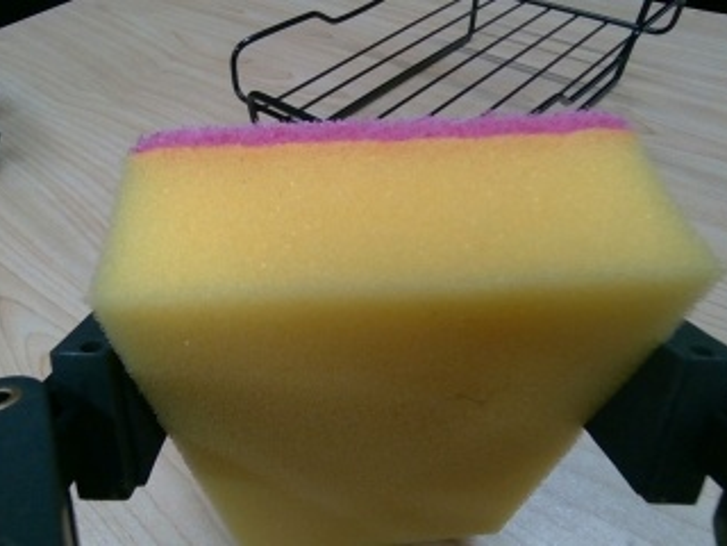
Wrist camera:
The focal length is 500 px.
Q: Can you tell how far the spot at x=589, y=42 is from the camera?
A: 350 millimetres.
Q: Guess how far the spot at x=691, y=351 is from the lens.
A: 70 millimetres.
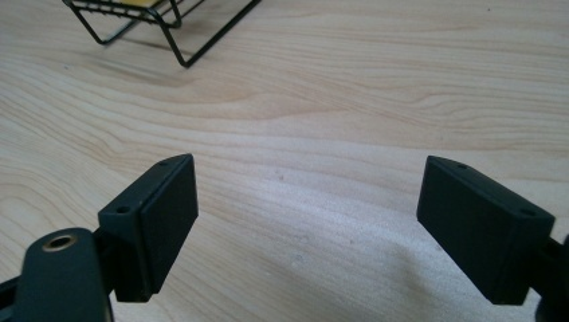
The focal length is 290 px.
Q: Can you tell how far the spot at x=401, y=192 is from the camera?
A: 132 millimetres.
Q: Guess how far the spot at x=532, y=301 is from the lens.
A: 83 millimetres.
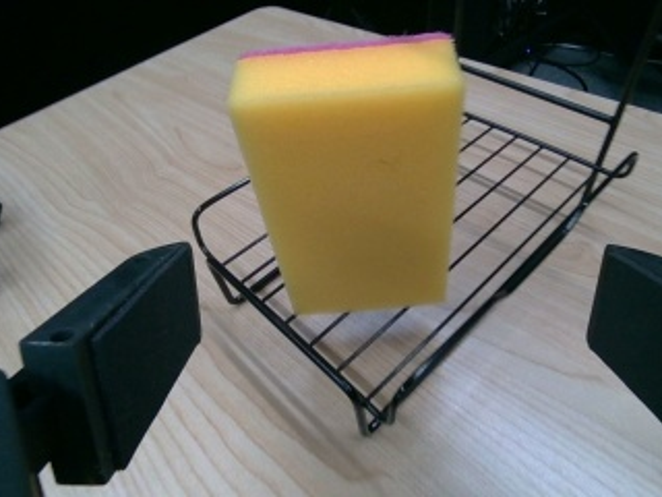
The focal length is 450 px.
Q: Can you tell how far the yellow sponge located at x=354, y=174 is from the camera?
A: 146 millimetres.
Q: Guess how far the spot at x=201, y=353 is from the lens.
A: 245 millimetres.
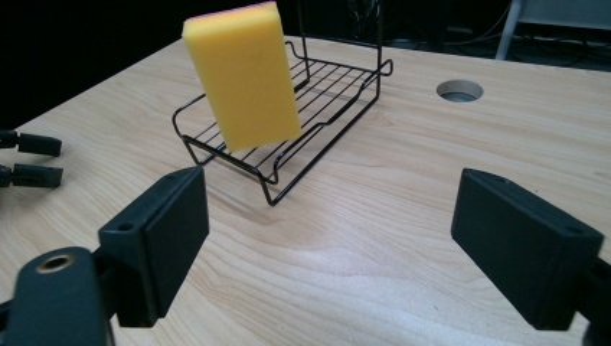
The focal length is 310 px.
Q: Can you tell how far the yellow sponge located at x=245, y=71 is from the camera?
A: 236 millimetres.
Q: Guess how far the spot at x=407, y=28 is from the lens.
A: 1846 millimetres.
